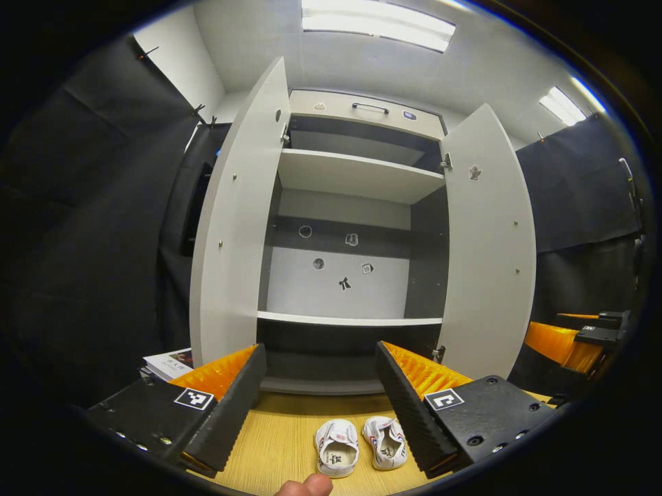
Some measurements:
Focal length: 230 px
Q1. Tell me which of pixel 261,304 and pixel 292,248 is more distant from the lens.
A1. Pixel 292,248

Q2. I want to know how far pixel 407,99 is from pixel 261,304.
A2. 2111 mm

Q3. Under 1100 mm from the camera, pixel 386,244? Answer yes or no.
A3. Yes

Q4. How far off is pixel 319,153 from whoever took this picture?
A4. 495 mm

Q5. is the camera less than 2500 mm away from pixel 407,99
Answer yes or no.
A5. Yes

